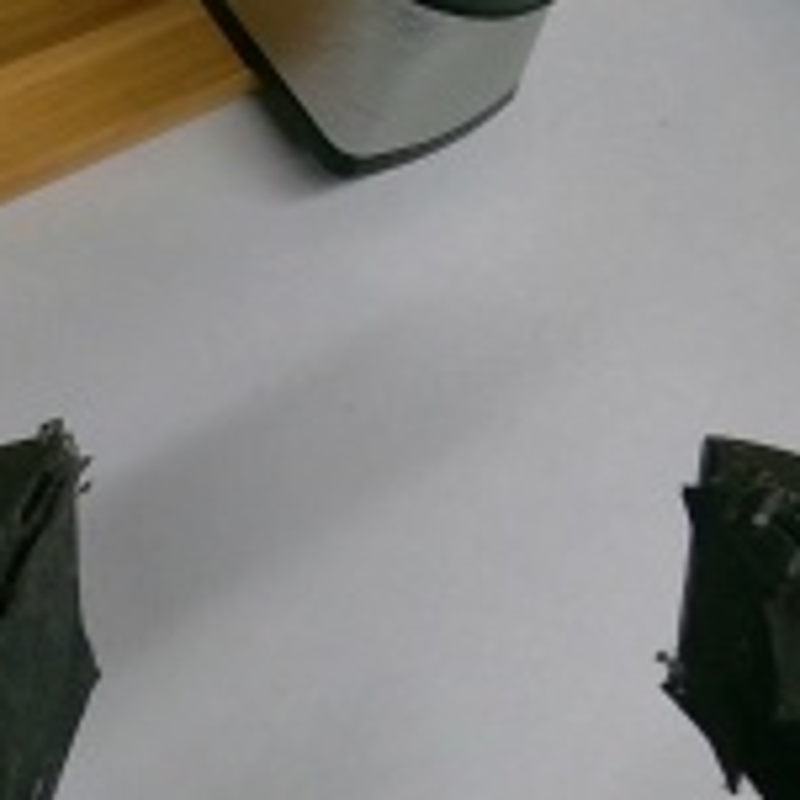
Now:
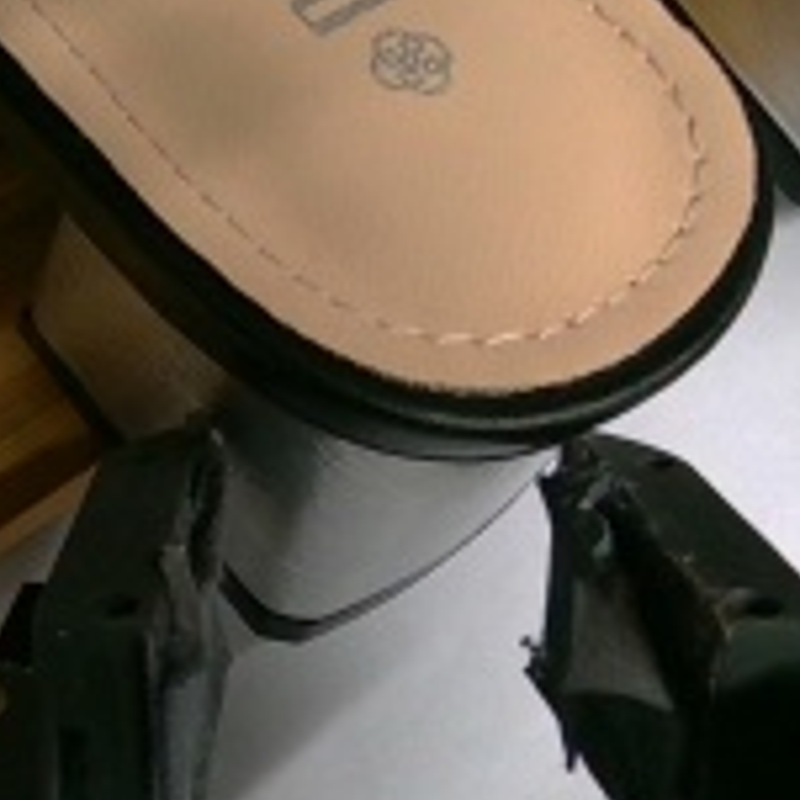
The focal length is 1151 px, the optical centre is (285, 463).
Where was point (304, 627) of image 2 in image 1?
[350, 178]
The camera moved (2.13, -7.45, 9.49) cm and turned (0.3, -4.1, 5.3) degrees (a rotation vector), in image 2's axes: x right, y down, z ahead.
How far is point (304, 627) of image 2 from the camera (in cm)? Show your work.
Match in image 1: (350, 178)
Lens distortion: small
Corrected for the turn = (350, 178) rotated by (-0.3, 4.1, -5.3) degrees = (406, 174)
Shift in y = 174 - 627 = -453 px
Pixels from centre = 174 - 463 = -289 px
Depth = (focal length × move down - pixels from centre × move ahead) / shift = (1151 × (-7.45) - (-289) × 9.49) / (-453) = (-8574.95 - (-2742.61)) / (-453) = -5832.34 / (-453) = 12.9 cm
